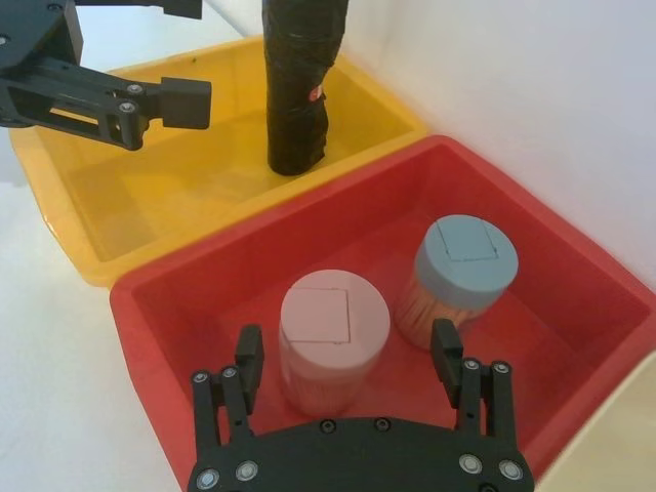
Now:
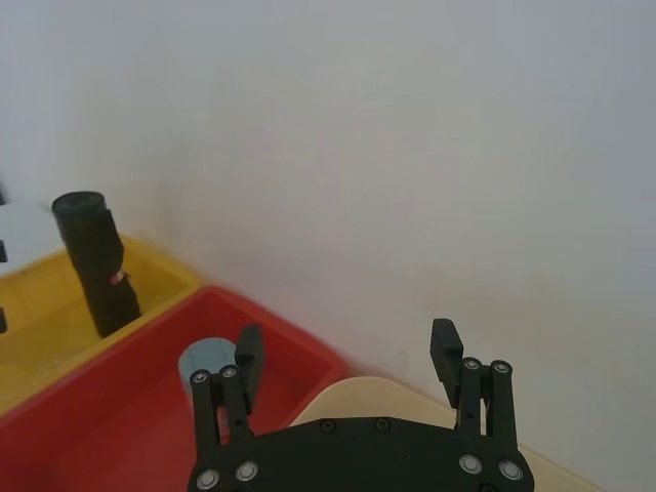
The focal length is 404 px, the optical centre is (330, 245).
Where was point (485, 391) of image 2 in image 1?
on the gripper
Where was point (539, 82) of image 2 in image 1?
out of view
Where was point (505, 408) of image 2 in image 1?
on the gripper
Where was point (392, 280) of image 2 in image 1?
out of view
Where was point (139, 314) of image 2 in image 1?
[325, 152]
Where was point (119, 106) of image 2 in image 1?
out of view
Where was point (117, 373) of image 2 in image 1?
[307, 229]
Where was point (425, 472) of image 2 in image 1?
on the gripper
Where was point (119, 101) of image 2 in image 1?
out of view
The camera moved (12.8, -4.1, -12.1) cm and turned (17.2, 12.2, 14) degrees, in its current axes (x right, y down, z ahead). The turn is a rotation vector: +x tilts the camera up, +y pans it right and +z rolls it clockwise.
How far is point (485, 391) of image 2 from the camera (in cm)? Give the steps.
In image 1: it moves with the camera, so can't triangulate
Estimated depth: about 14.3 cm
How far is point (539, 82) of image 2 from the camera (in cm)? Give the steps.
In image 1: out of view, so can't triangulate
Estimated depth: about 19.2 cm
